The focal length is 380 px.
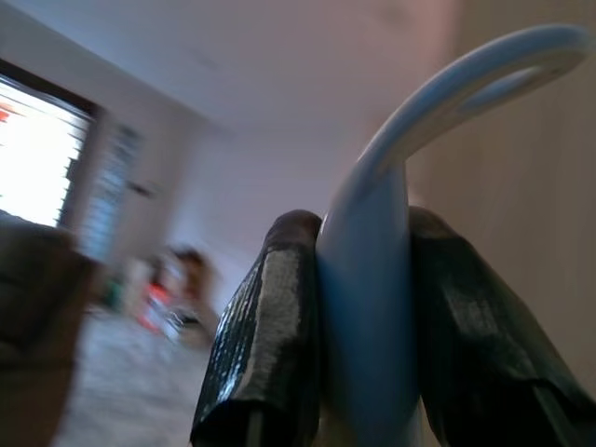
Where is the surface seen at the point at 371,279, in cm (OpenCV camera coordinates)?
(1.3, 1.1, 6.7)

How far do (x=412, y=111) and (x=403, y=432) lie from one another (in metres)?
0.057

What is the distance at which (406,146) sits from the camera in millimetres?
66

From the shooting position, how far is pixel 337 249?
2.73 inches

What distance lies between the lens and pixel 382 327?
0.219 feet

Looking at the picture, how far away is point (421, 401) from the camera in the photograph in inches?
2.52

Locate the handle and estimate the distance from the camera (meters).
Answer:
(373, 279), 0.067 meters

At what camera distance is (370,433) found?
6.8cm

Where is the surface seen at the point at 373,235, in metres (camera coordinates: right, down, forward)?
(0.014, 0.003, 0.068)

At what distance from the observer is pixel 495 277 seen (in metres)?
0.061

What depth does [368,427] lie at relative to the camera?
0.068 m

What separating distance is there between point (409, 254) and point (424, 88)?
0.097 feet

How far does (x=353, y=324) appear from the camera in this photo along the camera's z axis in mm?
68

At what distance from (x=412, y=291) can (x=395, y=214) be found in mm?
14
